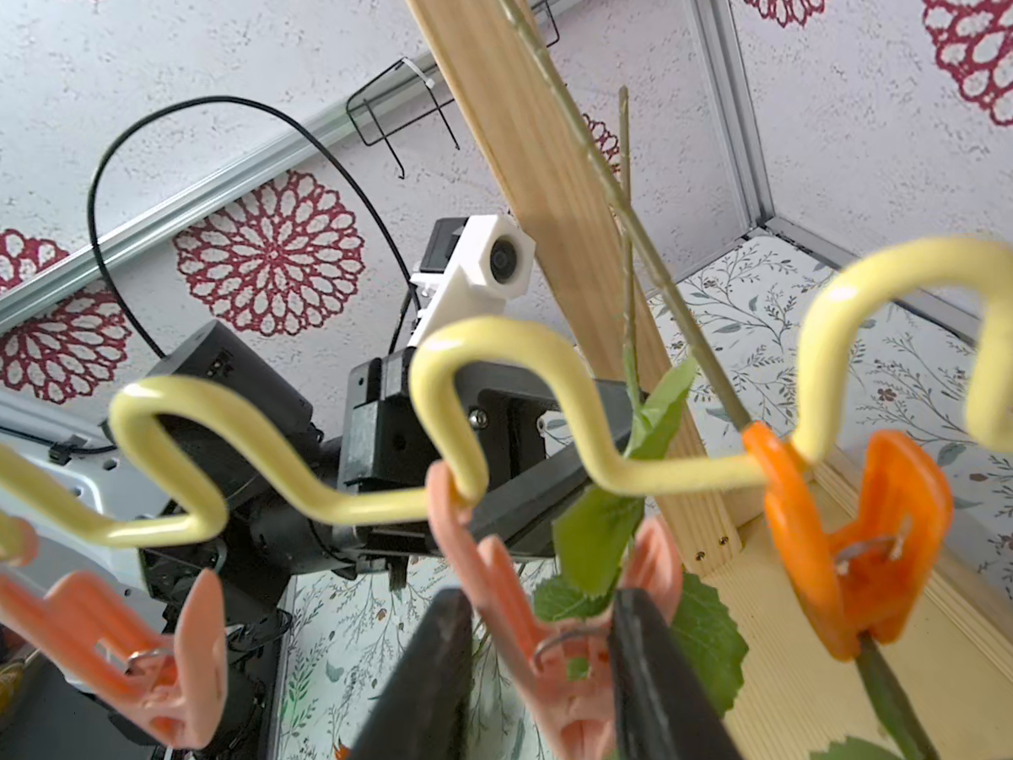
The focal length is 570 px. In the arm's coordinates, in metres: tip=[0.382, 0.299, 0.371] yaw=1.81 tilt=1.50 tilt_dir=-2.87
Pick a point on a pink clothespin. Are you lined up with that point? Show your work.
Pink clothespin: pixel (570, 680)
Where the gripper would land if lowered straight down: (571, 664)
Offset right in the image ≈ -0.002 m
Offset up in the image ≈ 0.000 m
Image right, in the arm's axes = (cos(yaw), sin(yaw)) = (cos(1.81), sin(1.81)) = (-0.237, 0.972)
Image up, in the arm's axes = (-sin(yaw), cos(yaw)) = (-0.972, -0.237)
Move = offset right * image right + offset up * image up = -0.002 * (-0.237, 0.972) + 0.000 * (-0.972, -0.237) = (0.000, -0.002) m
Goal = tip + move = (0.382, 0.299) + (0.000, -0.002) = (0.382, 0.297) m
Distance to move = sqrt(0.000^2 + (-0.002)^2) = 0.002 m
Lined up (within 0.02 m)? 0.002 < 0.02, so yes
